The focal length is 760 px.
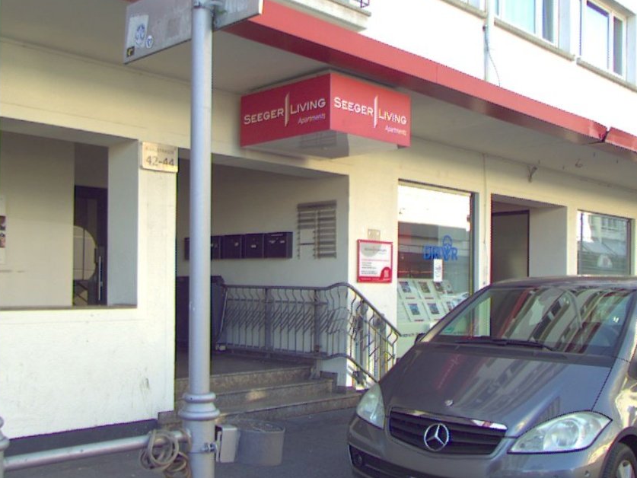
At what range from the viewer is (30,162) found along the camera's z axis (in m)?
8.17

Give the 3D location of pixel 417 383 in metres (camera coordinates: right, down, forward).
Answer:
(0.64, 0.91, 4.99)

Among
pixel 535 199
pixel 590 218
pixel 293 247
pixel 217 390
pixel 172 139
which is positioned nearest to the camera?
pixel 172 139

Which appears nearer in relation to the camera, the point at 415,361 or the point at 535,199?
the point at 415,361

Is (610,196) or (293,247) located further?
(610,196)

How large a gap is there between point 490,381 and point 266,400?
386 centimetres

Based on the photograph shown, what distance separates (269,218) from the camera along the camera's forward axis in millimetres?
10094

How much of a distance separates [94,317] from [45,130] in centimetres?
168

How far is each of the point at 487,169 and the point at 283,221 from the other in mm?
3435

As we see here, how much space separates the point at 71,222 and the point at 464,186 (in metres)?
5.66

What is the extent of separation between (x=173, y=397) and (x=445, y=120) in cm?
478

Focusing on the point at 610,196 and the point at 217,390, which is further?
the point at 610,196

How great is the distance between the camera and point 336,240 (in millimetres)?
9294

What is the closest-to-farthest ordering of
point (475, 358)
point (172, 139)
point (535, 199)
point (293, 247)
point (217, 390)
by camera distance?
point (475, 358), point (172, 139), point (217, 390), point (293, 247), point (535, 199)

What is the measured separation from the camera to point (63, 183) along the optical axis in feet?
33.7

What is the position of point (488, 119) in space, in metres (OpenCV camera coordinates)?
(2.02, -1.38, 9.51)

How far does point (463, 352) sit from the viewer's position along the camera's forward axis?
5.14 m

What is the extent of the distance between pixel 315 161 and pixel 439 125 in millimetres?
2008

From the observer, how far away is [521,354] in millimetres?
4914

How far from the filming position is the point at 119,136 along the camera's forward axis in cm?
699

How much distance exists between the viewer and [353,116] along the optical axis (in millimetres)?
7079

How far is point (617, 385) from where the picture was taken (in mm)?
4591

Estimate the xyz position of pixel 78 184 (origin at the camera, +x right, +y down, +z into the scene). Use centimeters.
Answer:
(-340, -75, 1042)
